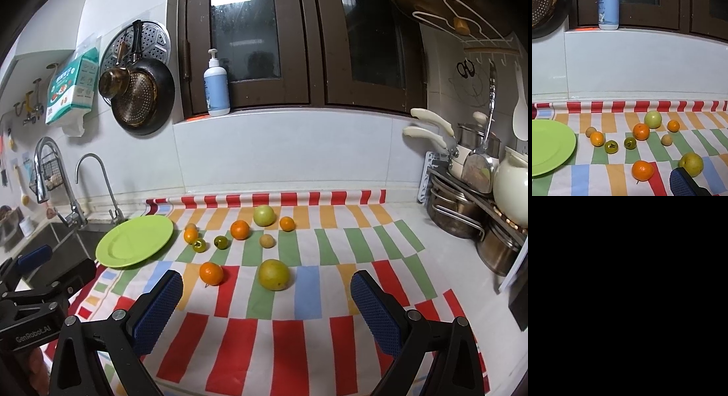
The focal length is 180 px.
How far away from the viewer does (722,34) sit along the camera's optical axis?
606mm

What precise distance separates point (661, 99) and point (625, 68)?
15.3 centimetres

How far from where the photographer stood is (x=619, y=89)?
21.60 inches

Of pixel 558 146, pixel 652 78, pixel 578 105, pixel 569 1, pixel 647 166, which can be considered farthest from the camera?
pixel 652 78

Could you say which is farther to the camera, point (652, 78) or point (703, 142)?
point (652, 78)

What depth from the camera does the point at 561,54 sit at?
47.2cm

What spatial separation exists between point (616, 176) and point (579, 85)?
1.013ft

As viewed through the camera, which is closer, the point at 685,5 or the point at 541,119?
the point at 541,119

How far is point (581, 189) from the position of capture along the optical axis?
0.889 ft

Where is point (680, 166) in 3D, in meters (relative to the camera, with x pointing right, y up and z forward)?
(0.104, -0.130, 0.321)

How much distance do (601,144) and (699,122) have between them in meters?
0.33

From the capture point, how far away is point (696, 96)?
1.988 feet

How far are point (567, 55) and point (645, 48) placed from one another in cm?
22.8

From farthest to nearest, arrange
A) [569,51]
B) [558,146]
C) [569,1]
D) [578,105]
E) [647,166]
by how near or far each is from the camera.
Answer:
[578,105]
[569,51]
[569,1]
[558,146]
[647,166]

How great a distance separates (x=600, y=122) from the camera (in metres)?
0.49

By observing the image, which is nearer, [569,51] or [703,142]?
[703,142]

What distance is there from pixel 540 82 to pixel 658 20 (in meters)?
0.43

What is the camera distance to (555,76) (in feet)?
1.62

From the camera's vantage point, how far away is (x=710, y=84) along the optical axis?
1.979ft

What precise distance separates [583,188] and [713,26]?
66.9cm

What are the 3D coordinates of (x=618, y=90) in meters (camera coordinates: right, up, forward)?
(-0.035, 0.022, 0.550)

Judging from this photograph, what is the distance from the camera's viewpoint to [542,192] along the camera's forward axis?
0.25m

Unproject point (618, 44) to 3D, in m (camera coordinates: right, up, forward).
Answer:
(-0.029, 0.153, 0.495)
